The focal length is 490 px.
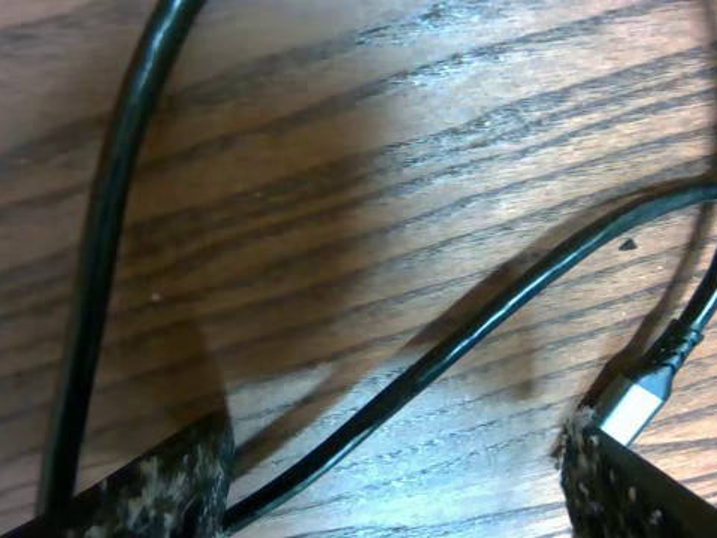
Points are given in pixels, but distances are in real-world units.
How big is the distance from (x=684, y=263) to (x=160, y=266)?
107mm

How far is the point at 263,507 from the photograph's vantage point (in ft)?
0.342

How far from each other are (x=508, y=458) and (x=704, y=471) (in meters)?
0.055

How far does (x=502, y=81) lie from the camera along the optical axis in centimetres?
8.6

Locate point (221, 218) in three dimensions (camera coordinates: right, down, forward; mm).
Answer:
(-24, -9, 89)

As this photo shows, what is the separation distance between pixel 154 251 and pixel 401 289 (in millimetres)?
45

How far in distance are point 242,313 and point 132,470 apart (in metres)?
0.032

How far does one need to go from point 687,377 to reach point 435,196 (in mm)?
76

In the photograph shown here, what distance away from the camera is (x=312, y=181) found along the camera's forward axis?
0.290ft

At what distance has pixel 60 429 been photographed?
96 mm

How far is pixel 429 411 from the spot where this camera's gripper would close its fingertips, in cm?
1.2

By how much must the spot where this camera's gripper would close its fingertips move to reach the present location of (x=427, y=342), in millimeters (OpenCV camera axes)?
(6, -19, 4)

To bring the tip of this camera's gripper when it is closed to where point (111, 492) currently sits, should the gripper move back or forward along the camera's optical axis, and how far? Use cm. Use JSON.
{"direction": "back", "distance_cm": 3.0}

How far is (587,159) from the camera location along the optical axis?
9.1 centimetres

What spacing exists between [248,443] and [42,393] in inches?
1.53

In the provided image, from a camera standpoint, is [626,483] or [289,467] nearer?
[626,483]

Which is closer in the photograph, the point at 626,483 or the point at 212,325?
the point at 626,483

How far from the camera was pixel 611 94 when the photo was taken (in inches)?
3.47

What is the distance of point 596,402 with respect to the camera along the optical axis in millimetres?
107

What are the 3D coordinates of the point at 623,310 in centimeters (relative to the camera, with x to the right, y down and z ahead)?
(5.8, 0.9, 10.1)

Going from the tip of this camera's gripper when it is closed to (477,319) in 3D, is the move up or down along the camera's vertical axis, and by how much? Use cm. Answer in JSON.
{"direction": "up", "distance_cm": 2.4}

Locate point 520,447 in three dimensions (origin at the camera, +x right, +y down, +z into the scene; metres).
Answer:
(0.037, 0.041, 0.108)

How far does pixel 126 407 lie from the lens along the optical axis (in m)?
0.098

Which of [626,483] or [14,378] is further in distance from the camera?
[14,378]

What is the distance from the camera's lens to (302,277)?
0.093 meters
